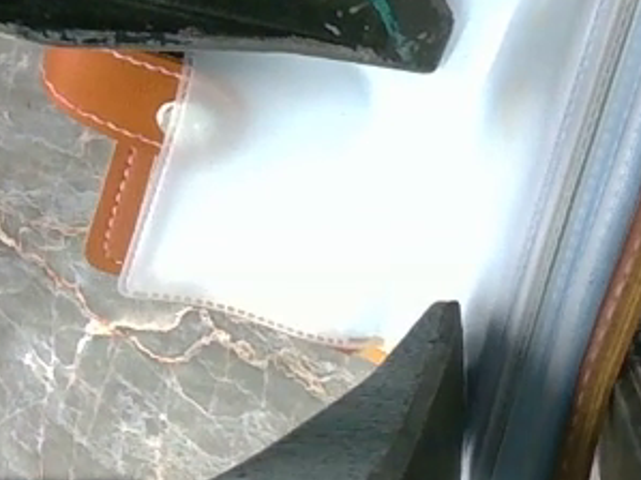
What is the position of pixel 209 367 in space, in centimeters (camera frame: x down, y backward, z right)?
(3.0, -23.3, -2.5)

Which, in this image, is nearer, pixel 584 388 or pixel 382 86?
pixel 584 388

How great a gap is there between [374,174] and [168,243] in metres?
0.040

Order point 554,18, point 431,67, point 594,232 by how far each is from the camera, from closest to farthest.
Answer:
1. point 594,232
2. point 554,18
3. point 431,67

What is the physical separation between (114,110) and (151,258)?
0.094 ft

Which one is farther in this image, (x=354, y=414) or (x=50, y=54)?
(x=50, y=54)

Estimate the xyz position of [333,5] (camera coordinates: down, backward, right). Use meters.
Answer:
(-0.040, -0.162, 0.003)

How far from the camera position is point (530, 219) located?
0.426 feet

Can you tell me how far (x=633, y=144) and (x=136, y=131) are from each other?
10.0 centimetres

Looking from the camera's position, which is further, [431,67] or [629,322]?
[431,67]

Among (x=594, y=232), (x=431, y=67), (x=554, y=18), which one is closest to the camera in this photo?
(x=594, y=232)

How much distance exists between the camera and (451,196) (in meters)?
0.171

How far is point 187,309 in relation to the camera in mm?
237

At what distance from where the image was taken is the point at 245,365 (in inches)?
8.90

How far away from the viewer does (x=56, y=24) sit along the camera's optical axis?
149 millimetres

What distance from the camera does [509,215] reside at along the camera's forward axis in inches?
5.50

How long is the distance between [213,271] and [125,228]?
0.062 ft

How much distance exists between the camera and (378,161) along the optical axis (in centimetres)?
18.2

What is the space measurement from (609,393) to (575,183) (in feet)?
0.098

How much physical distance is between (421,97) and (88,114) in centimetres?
5.9

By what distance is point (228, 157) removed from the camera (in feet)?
0.589

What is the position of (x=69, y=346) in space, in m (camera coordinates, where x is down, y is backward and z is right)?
(0.027, -0.262, -0.062)

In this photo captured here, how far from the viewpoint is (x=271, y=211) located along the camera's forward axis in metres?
0.183
